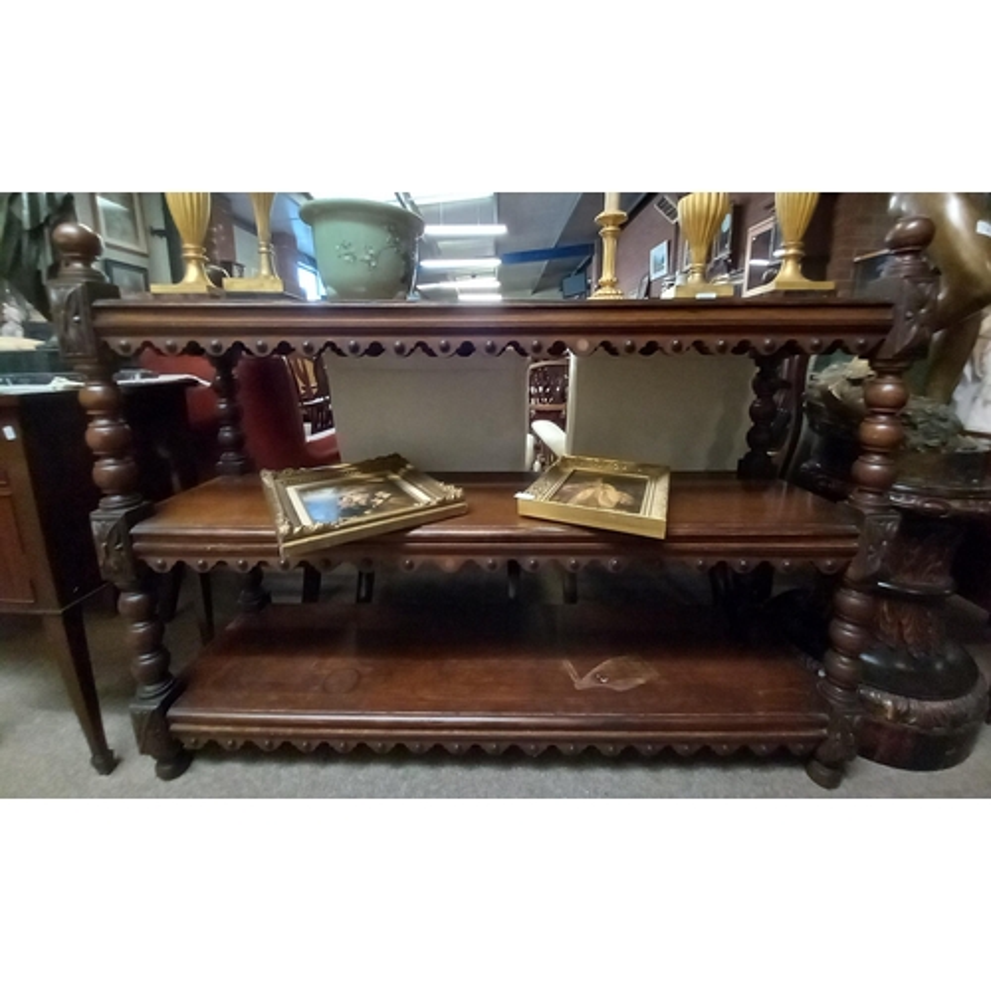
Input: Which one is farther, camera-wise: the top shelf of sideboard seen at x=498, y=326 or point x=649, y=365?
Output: point x=649, y=365
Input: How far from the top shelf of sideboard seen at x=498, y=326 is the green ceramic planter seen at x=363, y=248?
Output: 12.8 in
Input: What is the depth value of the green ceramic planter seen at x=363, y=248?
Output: 42.8 in
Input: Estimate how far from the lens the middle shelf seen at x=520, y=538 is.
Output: 40.2 in
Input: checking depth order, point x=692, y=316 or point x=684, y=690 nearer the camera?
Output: point x=692, y=316
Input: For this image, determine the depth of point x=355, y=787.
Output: 45.2 in
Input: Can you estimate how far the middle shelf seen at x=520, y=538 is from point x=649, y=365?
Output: 25.8 in
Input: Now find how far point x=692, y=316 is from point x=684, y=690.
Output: 29.4 in
